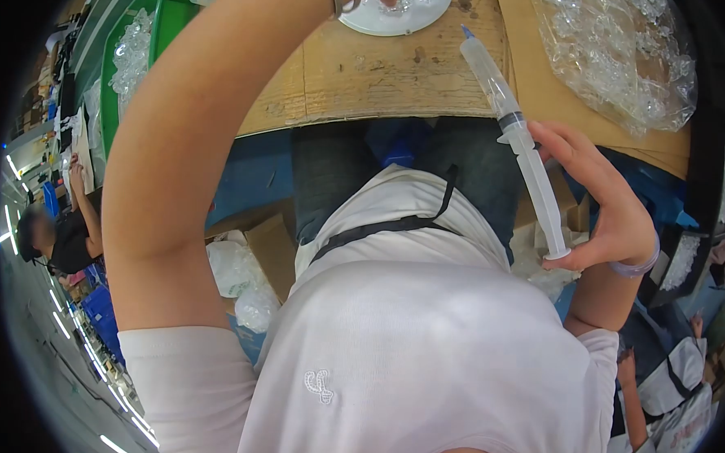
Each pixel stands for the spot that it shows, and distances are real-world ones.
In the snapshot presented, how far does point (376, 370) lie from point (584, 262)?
16.1 centimetres

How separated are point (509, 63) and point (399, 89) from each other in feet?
0.385

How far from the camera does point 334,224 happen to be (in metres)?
0.336

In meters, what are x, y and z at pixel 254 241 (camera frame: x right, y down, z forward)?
(-0.391, 0.056, 0.852)

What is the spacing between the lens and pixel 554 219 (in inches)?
5.46

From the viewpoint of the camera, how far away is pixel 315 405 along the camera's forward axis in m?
0.116

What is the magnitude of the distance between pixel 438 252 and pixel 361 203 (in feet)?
0.430

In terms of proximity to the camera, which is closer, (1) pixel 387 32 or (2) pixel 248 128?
(1) pixel 387 32

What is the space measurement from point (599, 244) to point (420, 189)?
0.769 feet

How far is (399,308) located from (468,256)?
0.444ft

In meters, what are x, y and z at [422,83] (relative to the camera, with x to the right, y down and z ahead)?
(0.058, -0.143, 0.217)

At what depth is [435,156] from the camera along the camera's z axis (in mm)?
400

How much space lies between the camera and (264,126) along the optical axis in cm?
27.2

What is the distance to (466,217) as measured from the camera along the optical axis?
317 millimetres

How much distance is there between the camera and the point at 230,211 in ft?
4.264

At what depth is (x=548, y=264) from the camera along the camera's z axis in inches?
5.65

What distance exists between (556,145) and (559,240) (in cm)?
6.7

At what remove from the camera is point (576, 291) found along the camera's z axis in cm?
23.3

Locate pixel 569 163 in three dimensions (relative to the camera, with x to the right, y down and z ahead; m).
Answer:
(0.133, -0.041, 0.118)
